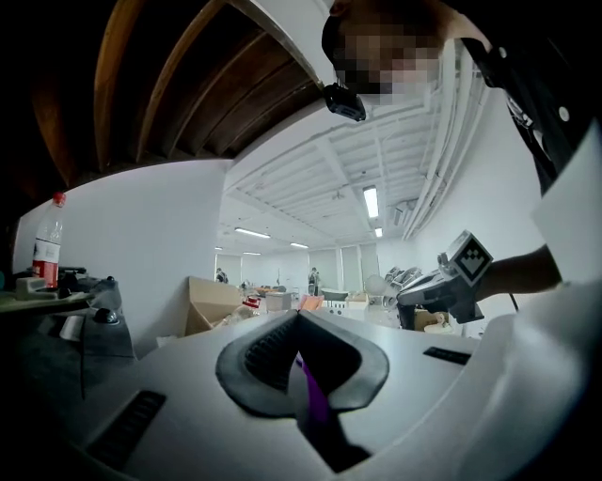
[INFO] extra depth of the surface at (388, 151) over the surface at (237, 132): 1.4 ft
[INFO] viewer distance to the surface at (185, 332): 2.9 ft
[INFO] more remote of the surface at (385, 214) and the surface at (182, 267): The surface at (385, 214)
